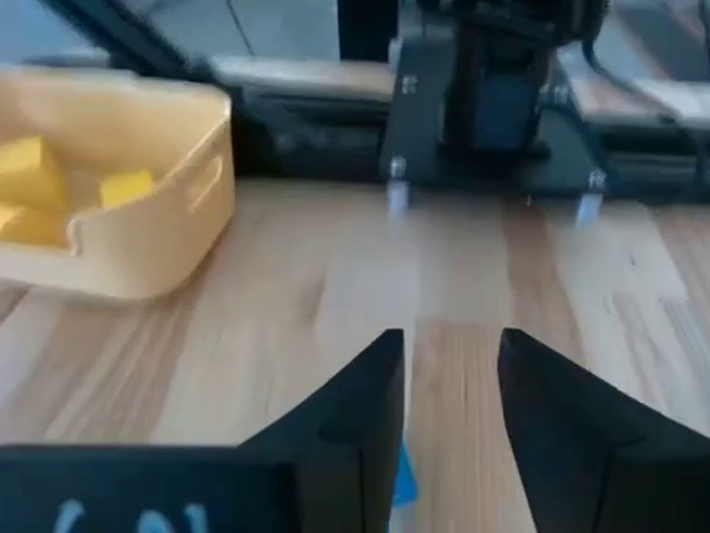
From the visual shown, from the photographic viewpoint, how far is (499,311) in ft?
0.569

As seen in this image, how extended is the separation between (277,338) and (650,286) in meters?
0.143

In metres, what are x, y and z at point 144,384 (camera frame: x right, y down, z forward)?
(-0.067, 0.038, 0.162)

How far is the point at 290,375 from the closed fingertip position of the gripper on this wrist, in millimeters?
70

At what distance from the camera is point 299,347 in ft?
0.551

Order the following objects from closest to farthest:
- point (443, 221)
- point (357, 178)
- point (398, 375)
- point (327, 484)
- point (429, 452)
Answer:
point (327, 484), point (398, 375), point (429, 452), point (443, 221), point (357, 178)

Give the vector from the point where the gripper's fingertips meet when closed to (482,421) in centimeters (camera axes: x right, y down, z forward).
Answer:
(1.7, 2.8, 3.7)

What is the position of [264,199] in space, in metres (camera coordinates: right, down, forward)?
(-0.041, -0.031, 0.228)

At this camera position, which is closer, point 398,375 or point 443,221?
point 398,375

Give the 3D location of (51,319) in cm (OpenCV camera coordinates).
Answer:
(-10.7, 1.9, 18.3)

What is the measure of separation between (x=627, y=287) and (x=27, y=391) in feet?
0.695

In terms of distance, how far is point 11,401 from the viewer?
16.1 cm

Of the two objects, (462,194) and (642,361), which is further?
(462,194)

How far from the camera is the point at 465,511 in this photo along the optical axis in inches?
4.97

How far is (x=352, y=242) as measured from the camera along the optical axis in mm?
204

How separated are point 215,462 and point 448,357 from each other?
0.132 m

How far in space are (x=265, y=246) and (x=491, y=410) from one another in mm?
112

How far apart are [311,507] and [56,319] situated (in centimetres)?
17.6

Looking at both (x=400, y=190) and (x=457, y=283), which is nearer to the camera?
(x=457, y=283)

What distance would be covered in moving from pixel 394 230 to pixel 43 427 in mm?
138

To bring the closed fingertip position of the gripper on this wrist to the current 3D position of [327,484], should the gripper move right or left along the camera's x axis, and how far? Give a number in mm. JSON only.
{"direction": "left", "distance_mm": 25}

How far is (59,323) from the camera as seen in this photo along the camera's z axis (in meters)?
0.182

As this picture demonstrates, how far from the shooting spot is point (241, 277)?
193 mm

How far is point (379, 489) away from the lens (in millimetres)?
72

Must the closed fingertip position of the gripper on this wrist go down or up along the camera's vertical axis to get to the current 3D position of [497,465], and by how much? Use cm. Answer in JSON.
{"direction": "down", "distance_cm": 3.8}

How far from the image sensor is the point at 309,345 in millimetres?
168

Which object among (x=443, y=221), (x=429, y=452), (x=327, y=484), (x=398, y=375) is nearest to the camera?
(x=327, y=484)
